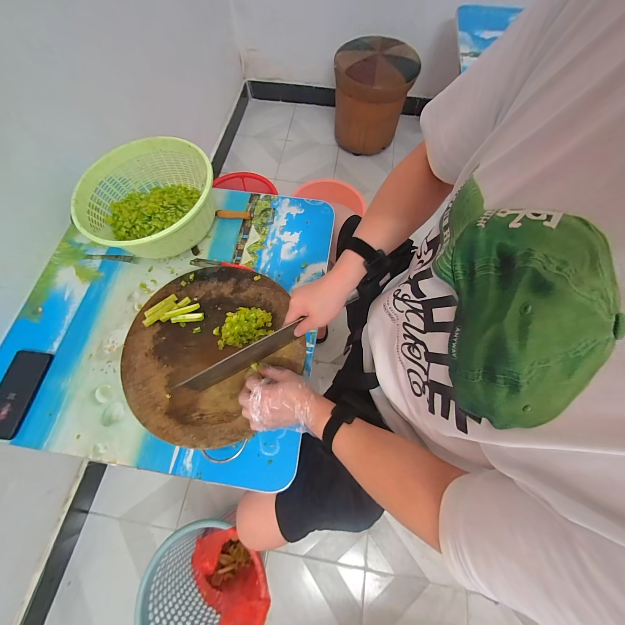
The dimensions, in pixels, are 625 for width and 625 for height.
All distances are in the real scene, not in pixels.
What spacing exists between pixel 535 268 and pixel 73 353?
0.752m

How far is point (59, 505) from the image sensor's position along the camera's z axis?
28.98 inches

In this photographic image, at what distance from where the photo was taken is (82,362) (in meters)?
0.537

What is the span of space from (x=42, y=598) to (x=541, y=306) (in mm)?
1321

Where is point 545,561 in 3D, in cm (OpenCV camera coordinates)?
(15.6, 16.7, 17.7)

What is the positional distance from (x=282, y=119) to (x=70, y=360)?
1.439 metres

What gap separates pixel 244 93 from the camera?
1.347m

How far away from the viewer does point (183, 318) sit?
0.514 meters

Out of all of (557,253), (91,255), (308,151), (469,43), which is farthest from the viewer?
(308,151)

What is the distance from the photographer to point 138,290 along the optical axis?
595mm

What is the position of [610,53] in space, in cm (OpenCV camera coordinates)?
(16.8, -14.5, 14.9)

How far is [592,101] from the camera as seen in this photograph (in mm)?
153

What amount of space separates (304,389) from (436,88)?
157.6 cm

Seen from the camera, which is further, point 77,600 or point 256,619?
point 77,600

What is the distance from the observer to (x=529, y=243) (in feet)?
0.619

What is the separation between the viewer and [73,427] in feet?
1.625

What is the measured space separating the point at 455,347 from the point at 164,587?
89.5 cm

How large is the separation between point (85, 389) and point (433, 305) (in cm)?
64.4

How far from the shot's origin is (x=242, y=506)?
1.566ft

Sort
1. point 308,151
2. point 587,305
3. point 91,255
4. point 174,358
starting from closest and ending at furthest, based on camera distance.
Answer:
1. point 587,305
2. point 174,358
3. point 91,255
4. point 308,151

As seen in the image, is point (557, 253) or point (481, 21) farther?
point (481, 21)

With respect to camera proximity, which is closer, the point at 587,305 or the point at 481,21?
the point at 587,305

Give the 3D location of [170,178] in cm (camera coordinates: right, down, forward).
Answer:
(-36.0, -33.9, 66.7)
